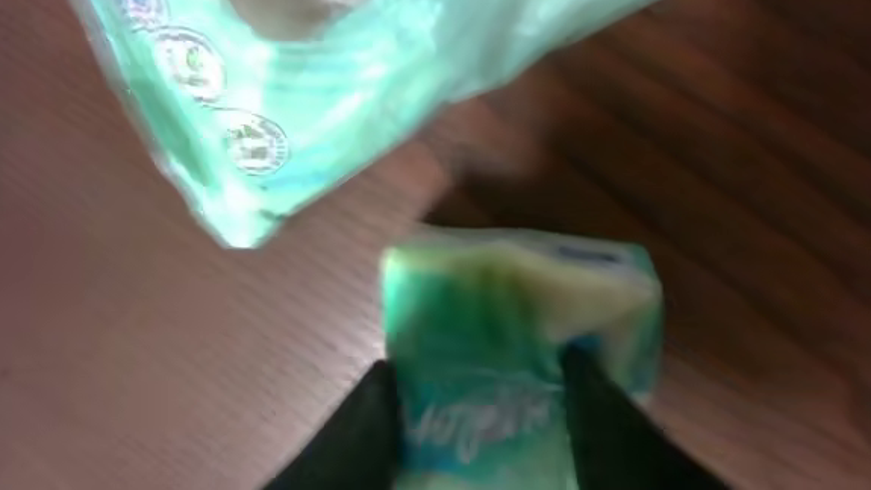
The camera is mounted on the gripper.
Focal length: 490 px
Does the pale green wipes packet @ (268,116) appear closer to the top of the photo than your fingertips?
Yes
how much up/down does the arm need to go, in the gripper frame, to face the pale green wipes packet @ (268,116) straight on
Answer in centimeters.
Up 5.1 centimeters
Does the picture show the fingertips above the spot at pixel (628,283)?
No
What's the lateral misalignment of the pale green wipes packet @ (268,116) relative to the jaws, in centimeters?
Left 3.4 centimeters
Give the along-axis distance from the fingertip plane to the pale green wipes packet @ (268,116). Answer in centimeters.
1.2 centimeters
